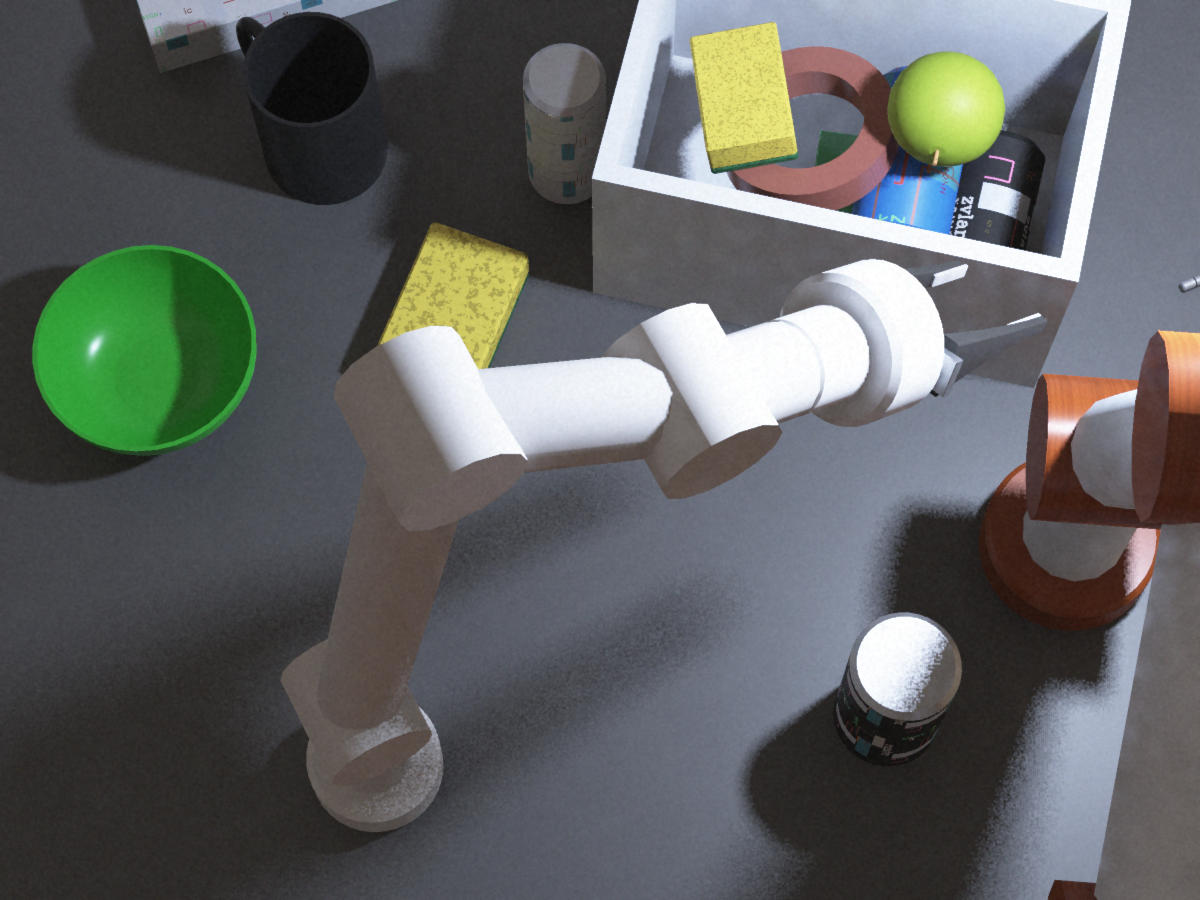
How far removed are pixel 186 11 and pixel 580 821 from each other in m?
0.617

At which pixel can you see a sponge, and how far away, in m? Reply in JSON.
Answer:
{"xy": [743, 98], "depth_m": 1.607}

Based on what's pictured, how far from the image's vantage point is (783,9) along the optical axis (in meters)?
1.690

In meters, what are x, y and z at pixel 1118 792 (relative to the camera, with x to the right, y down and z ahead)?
(0.243, 0.160, 1.199)

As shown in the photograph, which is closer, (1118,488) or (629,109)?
(1118,488)

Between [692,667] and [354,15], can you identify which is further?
[354,15]

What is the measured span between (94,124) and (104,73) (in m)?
0.040

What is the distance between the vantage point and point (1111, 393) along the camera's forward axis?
146.4 centimetres

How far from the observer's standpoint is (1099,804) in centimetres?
159.7

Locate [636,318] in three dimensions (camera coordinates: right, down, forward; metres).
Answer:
(0.024, -0.088, 1.713)

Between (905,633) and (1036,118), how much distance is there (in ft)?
1.395

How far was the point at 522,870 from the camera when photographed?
5.192 ft

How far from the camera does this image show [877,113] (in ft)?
5.323

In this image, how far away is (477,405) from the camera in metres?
1.125

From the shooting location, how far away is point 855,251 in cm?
156.9

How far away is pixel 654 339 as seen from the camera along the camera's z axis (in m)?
1.179

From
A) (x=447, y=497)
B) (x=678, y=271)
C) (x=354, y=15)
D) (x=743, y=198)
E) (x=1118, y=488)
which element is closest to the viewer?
(x=447, y=497)

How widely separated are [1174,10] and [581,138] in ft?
1.482
